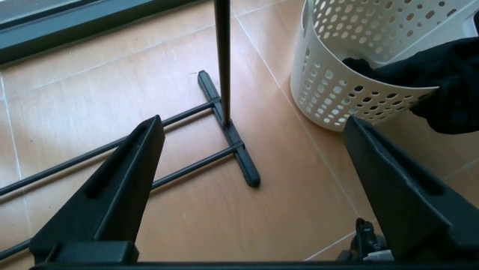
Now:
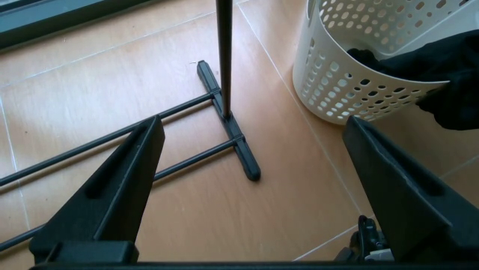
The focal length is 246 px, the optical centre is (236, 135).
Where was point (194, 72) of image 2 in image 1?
[195, 82]
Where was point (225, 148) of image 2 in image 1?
[225, 154]
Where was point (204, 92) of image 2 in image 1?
[205, 101]
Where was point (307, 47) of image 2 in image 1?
[303, 56]
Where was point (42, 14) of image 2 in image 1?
[50, 28]
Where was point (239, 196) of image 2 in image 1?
[239, 203]
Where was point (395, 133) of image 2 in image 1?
[392, 139]
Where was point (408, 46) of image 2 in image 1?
[401, 54]
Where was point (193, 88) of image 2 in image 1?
[194, 97]
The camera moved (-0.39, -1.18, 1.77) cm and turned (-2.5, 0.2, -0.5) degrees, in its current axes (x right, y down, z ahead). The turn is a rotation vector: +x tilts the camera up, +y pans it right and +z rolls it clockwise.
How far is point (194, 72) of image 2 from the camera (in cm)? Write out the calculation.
In image 1: (195, 82)
Lens distortion: small
Corrected for the turn = (195, 82) rotated by (2.5, -0.2, 0.5) degrees = (194, 70)
Shift in y = 70 − 72 = -2 px, too small to triangulate
Depth ≈ 84.5 cm
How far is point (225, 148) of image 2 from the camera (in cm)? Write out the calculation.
In image 1: (225, 154)
Lens distortion: small
Corrected for the turn = (225, 154) rotated by (2.5, -0.2, 0.5) degrees = (224, 143)
Shift in y = 143 − 148 = -5 px, too small to triangulate
Depth ≈ 74.7 cm
